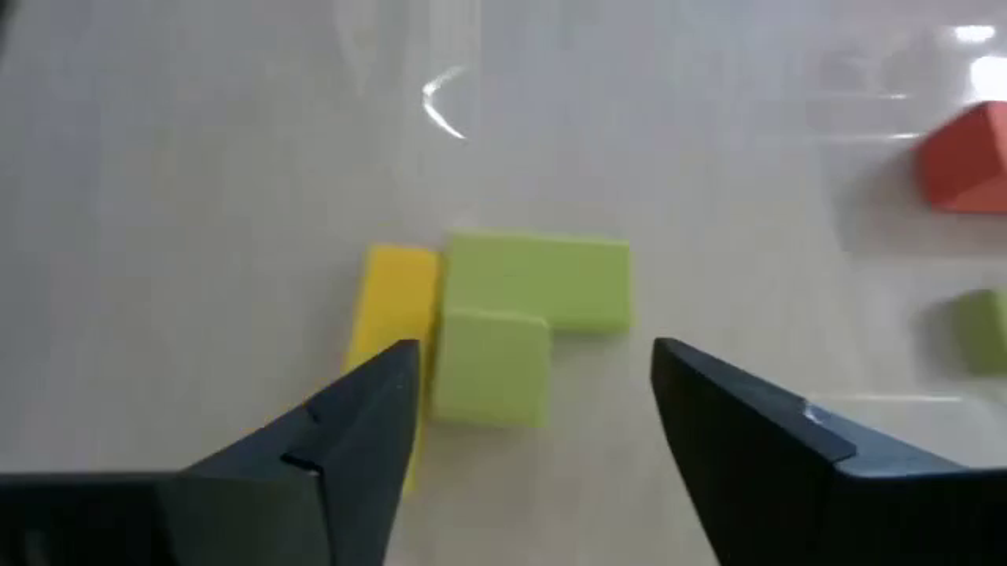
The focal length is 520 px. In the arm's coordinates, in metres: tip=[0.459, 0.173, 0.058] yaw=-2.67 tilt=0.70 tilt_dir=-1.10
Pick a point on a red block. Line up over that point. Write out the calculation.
Red block: pixel (963, 151)
Going straight down, the gripper lands at: (539, 386)
Gap right in the image ~ 0.149 m
Gap up in the image ~ 0.081 m
Image right, in the arm's axes = (cos(yaw), sin(yaw)) = (cos(-2.67), sin(-2.67)) = (-0.891, -0.454)
Image up, in the arm's axes = (-sin(yaw), cos(yaw)) = (0.454, -0.891)
Move = gap right * image right + gap up * image up = 0.149 * (-0.891, -0.454) + 0.081 * (0.454, -0.891) = (-0.096, -0.140) m
Goal = tip + move = (0.459, 0.173) + (-0.096, -0.140) = (0.363, 0.033) m
Distance to move = sqrt((-0.096)**2 + (-0.140)**2) = 0.170 m
Lined up before the move (within 0.02 m)? 0.170 >= 0.02, so no
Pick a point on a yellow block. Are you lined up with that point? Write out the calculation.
Yellow block: pixel (397, 301)
Going straight down, the gripper lands at: (539, 386)
Gap right in the image ~ -0.040 m
Gap up in the image ~ 0.024 m
Image right, in the arm's axes = (cos(yaw), sin(yaw)) = (cos(-2.67), sin(-2.67)) = (-0.891, -0.454)
Image up, in the arm's axes = (-sin(yaw), cos(yaw)) = (0.454, -0.891)
Move = gap right * image right + gap up * image up = -0.040 * (-0.891, -0.454) + 0.024 * (0.454, -0.891) = (0.047, -0.003) m
Goal = tip + move = (0.459, 0.173) + (0.047, -0.003) = (0.506, 0.170) m
Distance to move = sqrt(0.047**2 + (-0.003)**2) = 0.047 m
Lined up (within 0.02 m)? 0.047 >= 0.02, so no
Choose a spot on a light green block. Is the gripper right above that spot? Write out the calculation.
Light green block: pixel (981, 307)
Going straight down, the gripper lands at: (539, 386)
Gap right in the image ~ 0.150 m
Gap up in the image ~ 0.029 m
Image right, in the arm's axes = (cos(yaw), sin(yaw)) = (cos(-2.67), sin(-2.67)) = (-0.891, -0.454)
Image up, in the arm's axes = (-sin(yaw), cos(yaw)) = (0.454, -0.891)
Move = gap right * image right + gap up * image up = 0.150 * (-0.891, -0.454) + 0.029 * (0.454, -0.891) = (-0.120, -0.094) m
Goal = tip + move = (0.459, 0.173) + (-0.120, -0.094) = (0.339, 0.079) m
Distance to move = sqrt((-0.120)**2 + (-0.094)**2) = 0.152 m
Lined up (within 0.02 m)? 0.152 >= 0.02, so no
